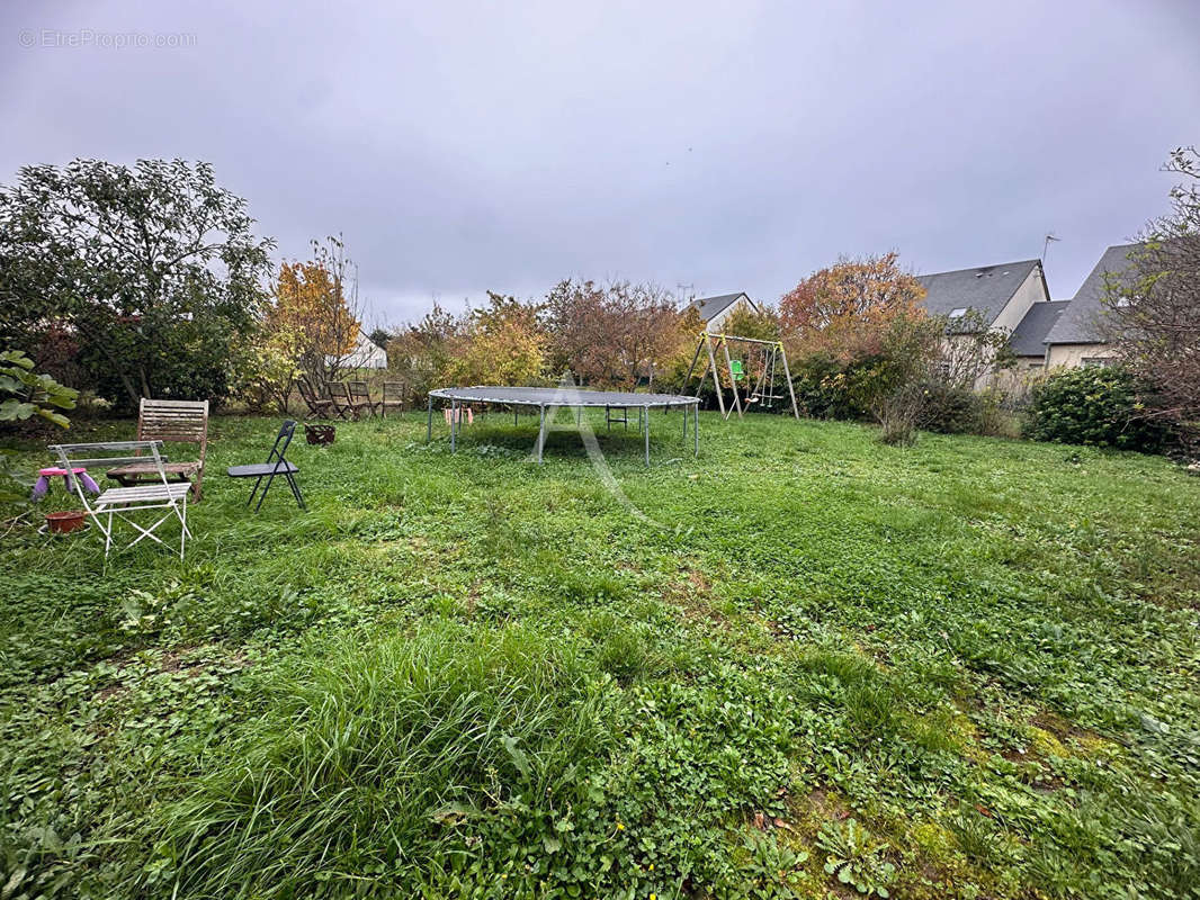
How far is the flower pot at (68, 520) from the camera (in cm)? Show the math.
Endpoints: (45, 523), (85, 520)
Actual size ≈ 29.8 cm
Apparent size = √((85 - 45)² + (523 - 520)²) = 40 px
Focal length ≈ 450 px
Depth = focal length · actual size / apparent size = 450 · 29.8 / 40 = 335.2 cm
